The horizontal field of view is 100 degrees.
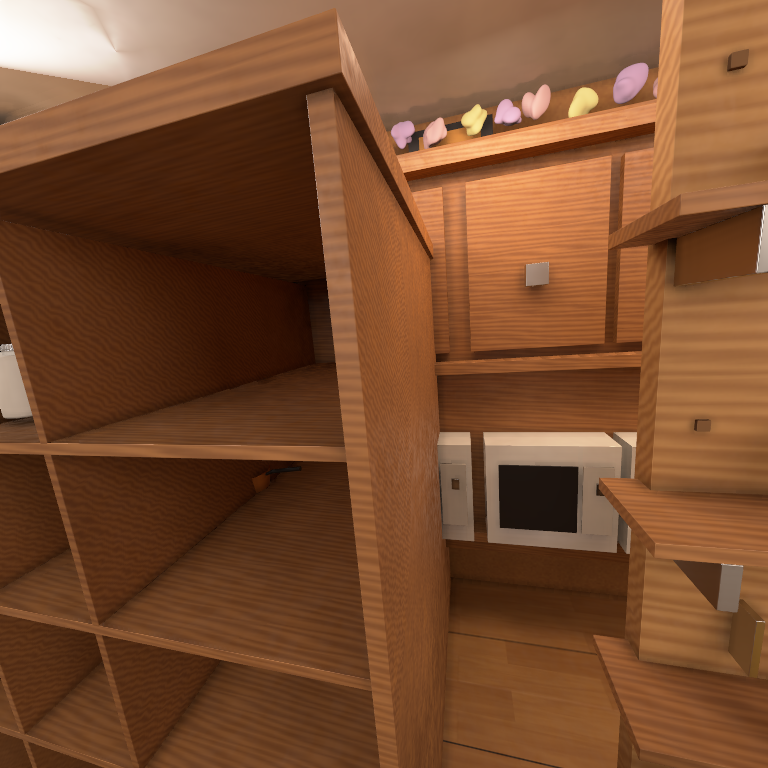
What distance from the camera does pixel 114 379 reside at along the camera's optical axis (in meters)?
0.89

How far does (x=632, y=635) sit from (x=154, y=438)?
1.25 m

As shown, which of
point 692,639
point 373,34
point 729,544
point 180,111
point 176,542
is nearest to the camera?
point 180,111

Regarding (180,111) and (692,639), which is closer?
(180,111)

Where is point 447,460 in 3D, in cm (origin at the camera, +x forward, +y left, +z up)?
(168.2, -33.3, -40.1)

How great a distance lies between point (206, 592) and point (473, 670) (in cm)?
156.3

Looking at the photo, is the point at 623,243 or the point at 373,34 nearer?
the point at 623,243

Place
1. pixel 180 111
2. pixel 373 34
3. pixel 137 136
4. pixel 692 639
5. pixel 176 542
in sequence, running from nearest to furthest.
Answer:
pixel 180 111 < pixel 137 136 < pixel 692 639 < pixel 176 542 < pixel 373 34

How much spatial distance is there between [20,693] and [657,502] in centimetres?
192.5

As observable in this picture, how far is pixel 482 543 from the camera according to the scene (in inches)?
76.19

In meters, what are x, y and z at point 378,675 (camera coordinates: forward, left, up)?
(0.606, 0.010, -0.550)

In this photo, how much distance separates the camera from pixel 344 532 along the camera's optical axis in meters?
1.13

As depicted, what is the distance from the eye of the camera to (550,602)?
2.06 metres

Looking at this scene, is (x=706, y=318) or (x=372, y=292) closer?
(x=372, y=292)

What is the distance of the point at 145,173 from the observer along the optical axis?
60.4 cm

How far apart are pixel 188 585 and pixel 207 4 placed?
1.87 meters

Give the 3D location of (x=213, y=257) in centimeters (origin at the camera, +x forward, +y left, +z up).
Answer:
(125.9, 66.8, 49.6)

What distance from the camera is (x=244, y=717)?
1.04 m

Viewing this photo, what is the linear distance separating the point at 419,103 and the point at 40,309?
72.63 inches

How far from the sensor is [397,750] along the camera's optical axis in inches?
24.93

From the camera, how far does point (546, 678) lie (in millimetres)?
1638

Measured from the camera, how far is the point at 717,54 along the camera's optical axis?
548 millimetres

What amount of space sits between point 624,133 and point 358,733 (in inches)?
95.37
